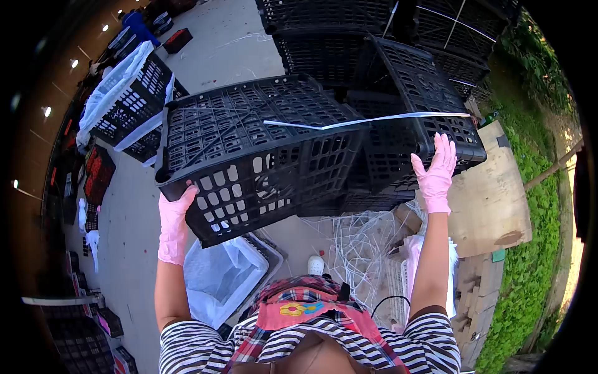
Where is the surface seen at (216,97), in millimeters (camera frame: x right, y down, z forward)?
(-229, -276, 462)

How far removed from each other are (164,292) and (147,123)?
917 millimetres

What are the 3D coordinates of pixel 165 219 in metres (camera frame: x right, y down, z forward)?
(-0.251, 0.048, 0.301)

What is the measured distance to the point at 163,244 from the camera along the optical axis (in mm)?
292

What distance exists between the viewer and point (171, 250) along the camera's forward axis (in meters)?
0.292

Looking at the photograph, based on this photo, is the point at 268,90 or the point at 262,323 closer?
the point at 262,323

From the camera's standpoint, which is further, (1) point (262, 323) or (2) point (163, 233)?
(2) point (163, 233)

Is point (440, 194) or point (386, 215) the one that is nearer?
point (440, 194)

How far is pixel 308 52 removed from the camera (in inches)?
25.07

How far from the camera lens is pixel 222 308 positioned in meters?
0.794

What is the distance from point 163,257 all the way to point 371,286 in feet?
4.239

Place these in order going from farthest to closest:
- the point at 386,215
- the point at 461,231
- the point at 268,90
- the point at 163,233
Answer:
the point at 386,215
the point at 461,231
the point at 268,90
the point at 163,233

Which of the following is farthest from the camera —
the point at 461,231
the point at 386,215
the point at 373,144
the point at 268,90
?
the point at 386,215

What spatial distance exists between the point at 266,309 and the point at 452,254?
1.101 m

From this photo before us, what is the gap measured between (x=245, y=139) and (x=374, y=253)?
1173 mm

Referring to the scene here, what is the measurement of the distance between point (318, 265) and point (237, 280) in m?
0.538

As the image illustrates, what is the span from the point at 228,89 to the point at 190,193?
13.69 inches

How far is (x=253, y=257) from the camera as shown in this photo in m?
0.751

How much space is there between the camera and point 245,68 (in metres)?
1.739

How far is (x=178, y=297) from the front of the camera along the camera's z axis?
27.5cm

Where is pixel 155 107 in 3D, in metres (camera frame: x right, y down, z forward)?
(-0.688, -0.424, 0.669)

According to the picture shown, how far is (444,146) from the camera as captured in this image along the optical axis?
31.8 centimetres

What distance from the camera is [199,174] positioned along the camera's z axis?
0.313 metres
